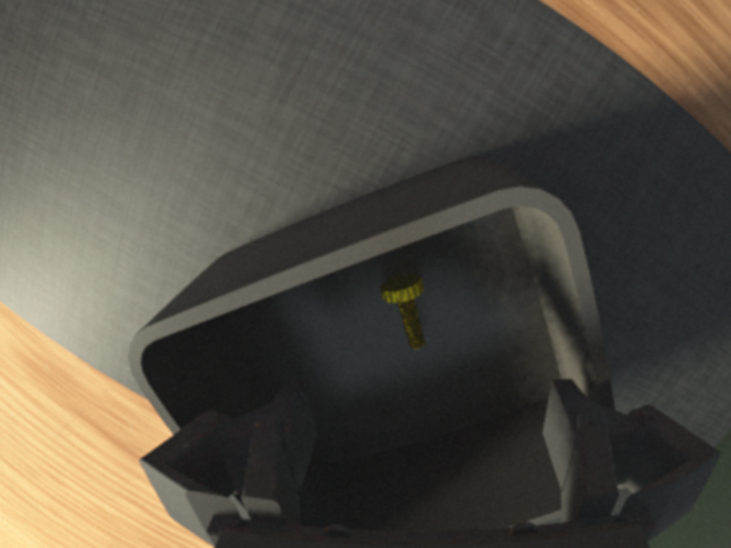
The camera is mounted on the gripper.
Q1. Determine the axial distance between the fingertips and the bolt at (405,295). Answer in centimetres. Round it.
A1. About 3 cm along the axis.

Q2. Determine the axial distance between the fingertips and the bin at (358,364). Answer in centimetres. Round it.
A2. About 4 cm along the axis.

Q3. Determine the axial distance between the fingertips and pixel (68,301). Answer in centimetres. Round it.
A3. About 4 cm along the axis.

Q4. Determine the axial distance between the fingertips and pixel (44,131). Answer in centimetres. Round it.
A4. About 5 cm along the axis.

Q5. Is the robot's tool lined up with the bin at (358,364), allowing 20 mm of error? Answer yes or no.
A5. No

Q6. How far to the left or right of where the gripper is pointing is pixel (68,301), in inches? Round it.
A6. From here, 6 in left.

